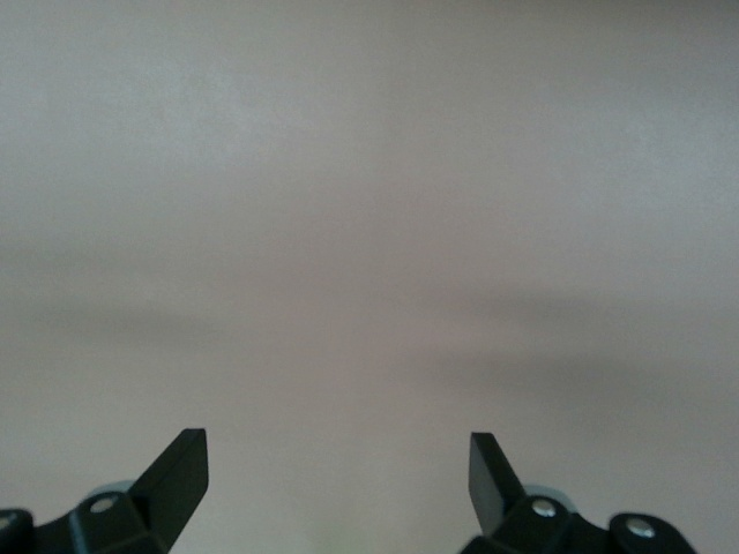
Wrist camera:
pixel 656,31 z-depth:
48.7 centimetres
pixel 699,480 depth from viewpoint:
58.6 centimetres
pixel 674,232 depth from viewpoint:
52.7 centimetres
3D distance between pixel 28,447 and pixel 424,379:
55.1 centimetres
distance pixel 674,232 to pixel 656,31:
22.6 centimetres
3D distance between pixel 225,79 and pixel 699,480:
78.5 centimetres
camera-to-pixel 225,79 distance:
51.4 centimetres
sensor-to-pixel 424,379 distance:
57.3 centimetres
